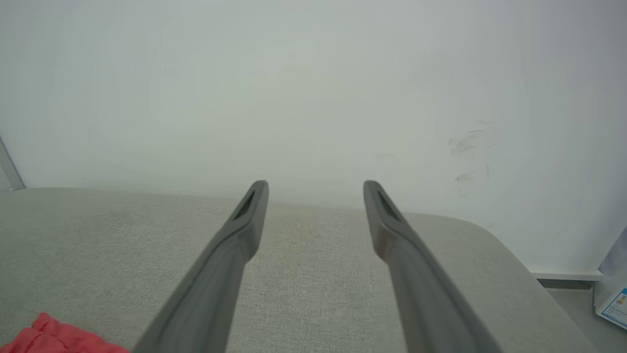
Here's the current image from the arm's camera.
The distance from the camera to pixel 96,233 is 37.8 centimeters.
The distance from the camera to pixel 463,229 is 44.7 centimeters.
The distance from the camera to pixel 327,140 is 59.9 centimeters.
The distance from the camera to pixel 267,49 is 53.2 centimeters.
The distance from the camera to pixel 184,34 is 53.6 centimeters.
The distance from the camera to pixel 382,123 is 57.0 centimeters.
